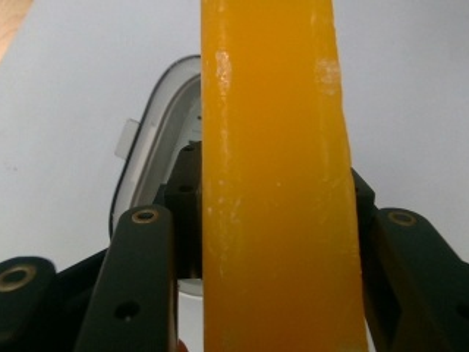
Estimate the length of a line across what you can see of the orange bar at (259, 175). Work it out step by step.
Real size: about 3.5 cm
Endpoints: (202, 176), (350, 174)
Size in pixels = sqrt((350 - 202)^2 + (176 - 174)^2) = 148 px
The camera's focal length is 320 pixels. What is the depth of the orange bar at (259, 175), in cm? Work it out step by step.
Distance = focal length * real size / size in pixels = 320 * 3.5 / 148 = 7.6 cm
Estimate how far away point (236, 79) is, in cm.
7.7
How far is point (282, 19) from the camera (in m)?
0.08
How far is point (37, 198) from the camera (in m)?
0.22
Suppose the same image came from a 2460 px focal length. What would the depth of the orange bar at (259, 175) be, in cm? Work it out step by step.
Distance = focal length * real size / size in pixels = 2460 * 3.5 / 148 = 58.2 cm
